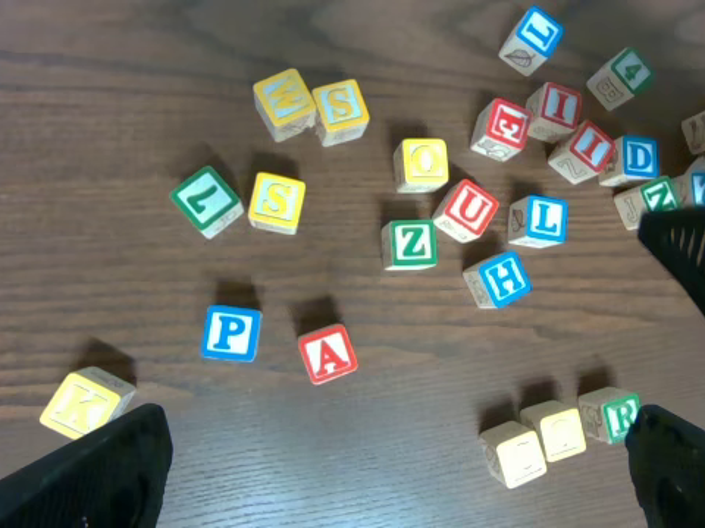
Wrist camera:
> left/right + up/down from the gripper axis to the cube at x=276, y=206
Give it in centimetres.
You'd move 7.3 centimetres left and 2.4 centimetres down.
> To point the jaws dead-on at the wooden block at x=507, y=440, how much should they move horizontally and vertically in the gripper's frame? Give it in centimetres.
Go 7.3 centimetres right and 16.9 centimetres down.
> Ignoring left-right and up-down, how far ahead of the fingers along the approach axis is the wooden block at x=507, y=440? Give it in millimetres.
The wooden block at x=507, y=440 is 159 millimetres ahead.
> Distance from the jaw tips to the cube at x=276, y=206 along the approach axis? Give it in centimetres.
About 20.7 centimetres along the axis.
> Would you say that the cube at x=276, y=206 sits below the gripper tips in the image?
No.
